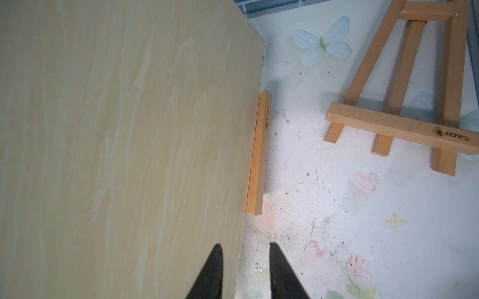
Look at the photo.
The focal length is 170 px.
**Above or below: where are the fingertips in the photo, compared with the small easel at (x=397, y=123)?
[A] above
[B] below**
[B] below

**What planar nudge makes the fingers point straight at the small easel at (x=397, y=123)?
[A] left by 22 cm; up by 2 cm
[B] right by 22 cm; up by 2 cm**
[B] right by 22 cm; up by 2 cm

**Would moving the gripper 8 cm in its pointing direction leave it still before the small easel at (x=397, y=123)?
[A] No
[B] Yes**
[B] Yes

